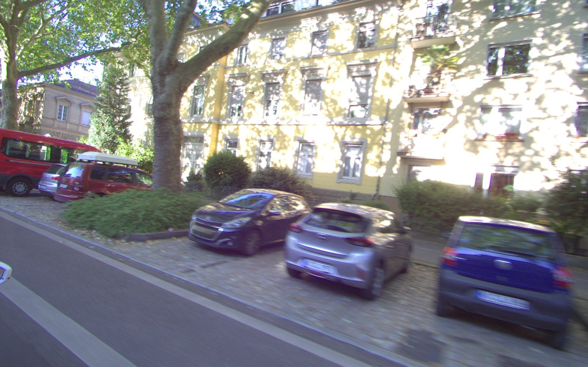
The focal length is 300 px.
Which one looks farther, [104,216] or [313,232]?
[104,216]

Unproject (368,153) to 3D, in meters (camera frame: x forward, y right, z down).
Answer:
(16.94, 4.12, -2.05)

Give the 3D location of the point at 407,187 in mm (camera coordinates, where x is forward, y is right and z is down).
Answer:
(12780, 4725, -160)

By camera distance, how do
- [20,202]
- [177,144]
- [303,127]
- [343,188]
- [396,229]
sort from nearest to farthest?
[396,229]
[177,144]
[20,202]
[343,188]
[303,127]

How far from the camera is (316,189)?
18.3m

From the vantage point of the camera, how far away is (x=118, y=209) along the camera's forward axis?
7715mm

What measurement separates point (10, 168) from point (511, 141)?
68.1ft

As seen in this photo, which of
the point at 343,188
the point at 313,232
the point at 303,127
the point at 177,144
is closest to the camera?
the point at 313,232

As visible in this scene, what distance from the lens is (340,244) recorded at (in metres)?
4.79

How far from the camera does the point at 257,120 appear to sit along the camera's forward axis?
21.0 meters

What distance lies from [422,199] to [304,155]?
886 cm

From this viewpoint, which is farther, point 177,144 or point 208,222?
point 177,144

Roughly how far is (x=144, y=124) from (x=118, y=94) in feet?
11.1

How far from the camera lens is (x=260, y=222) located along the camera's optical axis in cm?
700

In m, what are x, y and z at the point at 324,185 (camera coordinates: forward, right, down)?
(18.21, 1.77, -0.38)

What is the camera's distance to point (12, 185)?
11.6 meters

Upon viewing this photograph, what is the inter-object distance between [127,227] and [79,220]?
152 centimetres

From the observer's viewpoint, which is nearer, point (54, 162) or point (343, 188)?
point (54, 162)

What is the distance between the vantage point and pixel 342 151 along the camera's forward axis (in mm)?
17787

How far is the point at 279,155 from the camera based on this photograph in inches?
787

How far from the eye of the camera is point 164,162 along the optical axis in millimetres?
9068

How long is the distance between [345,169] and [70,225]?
1375 centimetres

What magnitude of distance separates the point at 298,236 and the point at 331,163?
43.6ft
